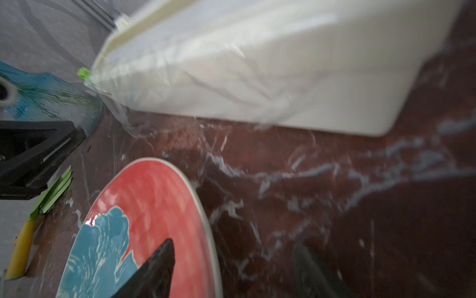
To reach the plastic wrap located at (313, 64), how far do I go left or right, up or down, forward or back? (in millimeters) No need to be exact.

Right by 29 millimetres, up by 87 millimetres, forward by 5 millimetres.

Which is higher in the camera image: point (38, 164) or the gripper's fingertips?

Point (38, 164).

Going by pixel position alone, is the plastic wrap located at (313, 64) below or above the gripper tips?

Above.

